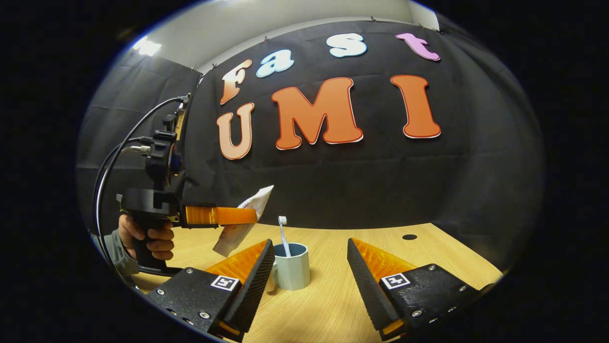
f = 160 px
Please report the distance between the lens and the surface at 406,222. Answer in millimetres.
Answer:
Somewhere near 514 millimetres.
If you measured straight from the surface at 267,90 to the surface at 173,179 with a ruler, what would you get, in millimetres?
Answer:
approx 760 millimetres
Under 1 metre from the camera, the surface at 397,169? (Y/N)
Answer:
Y
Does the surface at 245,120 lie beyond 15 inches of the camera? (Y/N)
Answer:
Y
